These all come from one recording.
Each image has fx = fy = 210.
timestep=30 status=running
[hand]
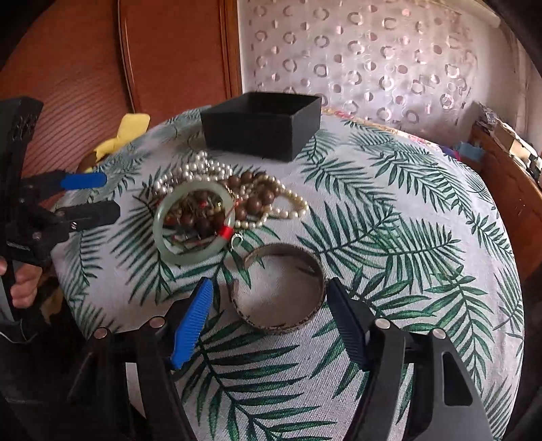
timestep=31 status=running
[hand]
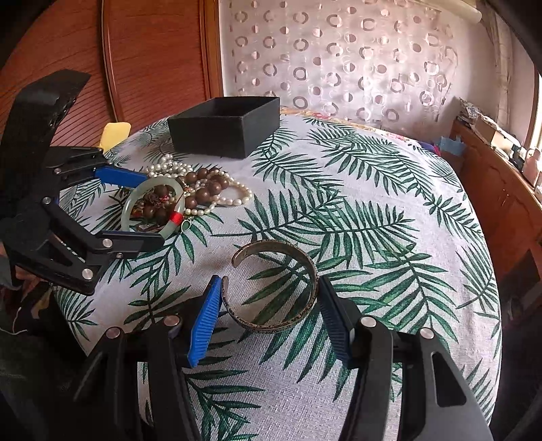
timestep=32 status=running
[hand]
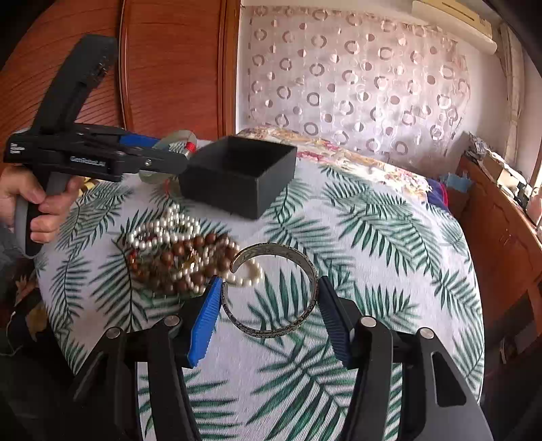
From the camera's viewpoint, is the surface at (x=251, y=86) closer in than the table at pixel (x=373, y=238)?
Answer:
no
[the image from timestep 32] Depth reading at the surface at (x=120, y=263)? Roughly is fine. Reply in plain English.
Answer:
The surface at (x=120, y=263) sits about 188mm away.
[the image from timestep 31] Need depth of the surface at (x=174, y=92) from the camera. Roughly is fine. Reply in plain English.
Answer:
The camera is 930mm from the surface at (x=174, y=92).
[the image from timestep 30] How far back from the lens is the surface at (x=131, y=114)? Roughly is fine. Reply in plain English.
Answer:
I'd say 489mm.
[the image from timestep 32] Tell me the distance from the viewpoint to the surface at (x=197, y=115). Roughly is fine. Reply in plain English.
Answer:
About 1080mm.
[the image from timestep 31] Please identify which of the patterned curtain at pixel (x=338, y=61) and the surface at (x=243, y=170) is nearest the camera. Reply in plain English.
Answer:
The surface at (x=243, y=170), I think.
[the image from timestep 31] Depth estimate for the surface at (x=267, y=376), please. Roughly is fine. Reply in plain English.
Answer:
It's 93mm away.
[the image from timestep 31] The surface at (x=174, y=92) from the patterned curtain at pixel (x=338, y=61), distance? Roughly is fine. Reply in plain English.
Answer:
They're about 1486mm apart.
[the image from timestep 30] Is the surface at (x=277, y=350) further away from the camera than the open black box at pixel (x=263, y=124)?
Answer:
no
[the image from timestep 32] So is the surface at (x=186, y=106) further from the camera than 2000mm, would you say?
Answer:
no
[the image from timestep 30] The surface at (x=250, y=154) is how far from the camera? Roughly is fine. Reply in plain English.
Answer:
The depth is 248mm.
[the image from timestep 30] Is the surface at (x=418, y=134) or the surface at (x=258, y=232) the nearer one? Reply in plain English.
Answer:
The surface at (x=258, y=232) is in front.
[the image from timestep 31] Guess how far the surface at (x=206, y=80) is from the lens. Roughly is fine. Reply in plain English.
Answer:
About 1102mm.
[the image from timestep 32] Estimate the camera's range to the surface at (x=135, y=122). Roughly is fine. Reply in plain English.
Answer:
The camera is 735mm from the surface at (x=135, y=122).
